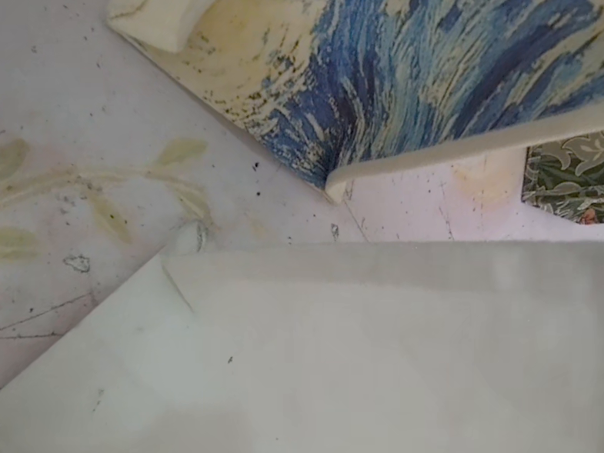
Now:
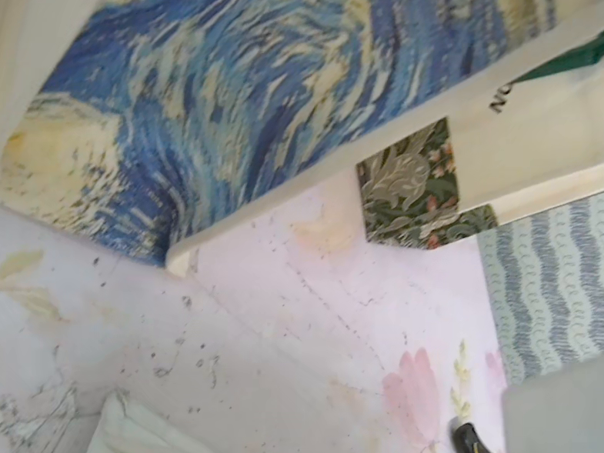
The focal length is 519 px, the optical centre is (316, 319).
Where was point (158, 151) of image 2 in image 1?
[356, 52]
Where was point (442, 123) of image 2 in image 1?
out of view
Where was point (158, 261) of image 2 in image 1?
[318, 180]
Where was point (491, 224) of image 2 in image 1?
out of view
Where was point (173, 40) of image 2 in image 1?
out of view
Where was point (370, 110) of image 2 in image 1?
out of view
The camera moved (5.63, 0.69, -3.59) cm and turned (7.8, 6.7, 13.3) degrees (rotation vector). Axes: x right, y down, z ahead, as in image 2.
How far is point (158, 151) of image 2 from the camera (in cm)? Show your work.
In image 1: (356, 52)
Lens distortion: small, but non-square pixels can throw off triangulation
Estimated depth ≈ 29.7 cm
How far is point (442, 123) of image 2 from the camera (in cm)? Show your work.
In image 1: out of view, so can't triangulate
Estimated depth ≈ 50.6 cm
